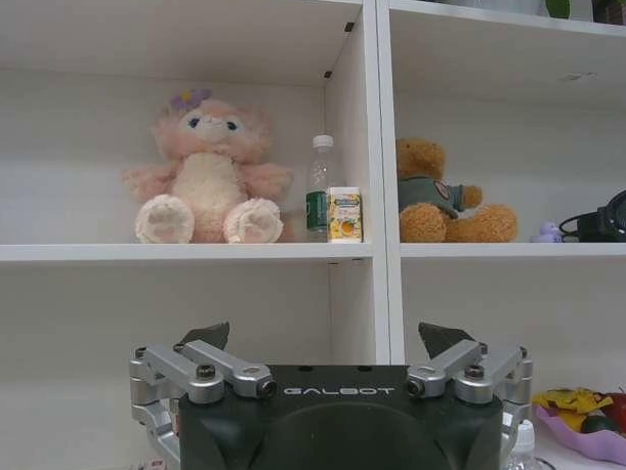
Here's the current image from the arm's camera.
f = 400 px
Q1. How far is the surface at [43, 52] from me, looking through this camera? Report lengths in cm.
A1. 63.0 centimeters

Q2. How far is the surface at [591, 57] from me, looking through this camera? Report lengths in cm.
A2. 69.7 centimeters

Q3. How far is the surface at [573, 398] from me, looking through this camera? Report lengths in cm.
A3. 70.8 centimeters

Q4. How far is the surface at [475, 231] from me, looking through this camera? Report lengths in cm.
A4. 61.2 centimeters

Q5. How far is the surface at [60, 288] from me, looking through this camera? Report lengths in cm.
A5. 65.3 centimeters

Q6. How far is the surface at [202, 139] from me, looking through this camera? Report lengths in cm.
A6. 60.3 centimeters

